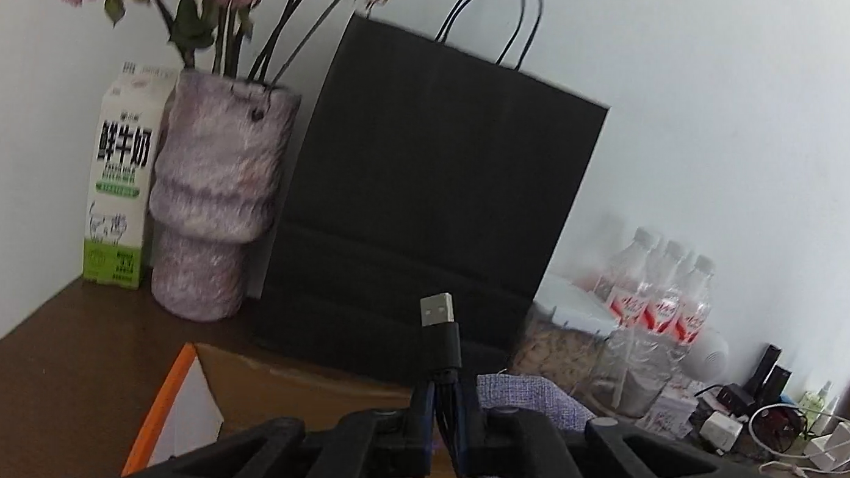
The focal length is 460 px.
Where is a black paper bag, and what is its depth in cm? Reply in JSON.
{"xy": [440, 167], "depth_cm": 40.0}
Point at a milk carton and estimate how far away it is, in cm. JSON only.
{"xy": [132, 112], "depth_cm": 34.6}
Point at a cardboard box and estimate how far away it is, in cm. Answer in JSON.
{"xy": [213, 393], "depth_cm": 28.9}
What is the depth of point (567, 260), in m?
0.569
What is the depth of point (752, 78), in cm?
50.8
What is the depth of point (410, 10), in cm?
43.6
